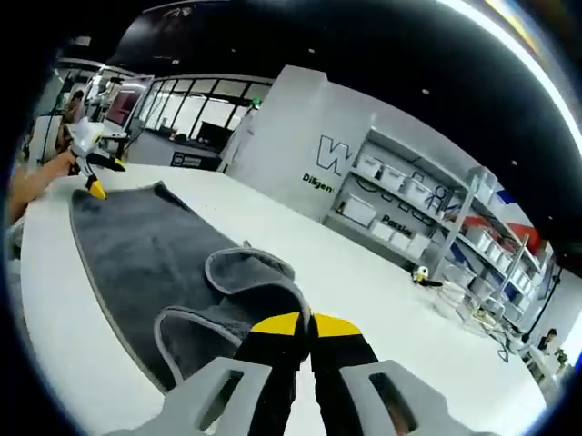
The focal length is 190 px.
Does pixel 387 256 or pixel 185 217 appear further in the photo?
pixel 387 256

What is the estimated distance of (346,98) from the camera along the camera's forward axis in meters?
2.41

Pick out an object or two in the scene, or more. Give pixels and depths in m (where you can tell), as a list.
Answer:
- table (364, 272): 0.663 m
- towel (136, 245)

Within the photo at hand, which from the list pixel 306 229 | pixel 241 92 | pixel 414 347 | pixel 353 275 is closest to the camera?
pixel 414 347

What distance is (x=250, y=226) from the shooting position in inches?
23.09

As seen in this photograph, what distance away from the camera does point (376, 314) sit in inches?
16.48

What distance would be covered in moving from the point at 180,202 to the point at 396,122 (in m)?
2.96

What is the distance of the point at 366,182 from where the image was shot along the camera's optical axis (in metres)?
2.56

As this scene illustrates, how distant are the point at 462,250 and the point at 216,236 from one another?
11.199ft

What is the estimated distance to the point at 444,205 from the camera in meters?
2.29

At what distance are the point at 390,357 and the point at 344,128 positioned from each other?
9.347ft

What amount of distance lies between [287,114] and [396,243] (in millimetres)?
2393

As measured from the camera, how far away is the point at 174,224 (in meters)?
0.37

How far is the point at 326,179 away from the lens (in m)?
2.70

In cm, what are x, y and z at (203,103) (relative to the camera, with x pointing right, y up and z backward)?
(-239.3, 298.9, -349.0)

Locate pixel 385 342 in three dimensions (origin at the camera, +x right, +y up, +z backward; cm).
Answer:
(17.2, -24.3, -31.8)

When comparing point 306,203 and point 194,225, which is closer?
point 194,225

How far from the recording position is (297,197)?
111.53 inches
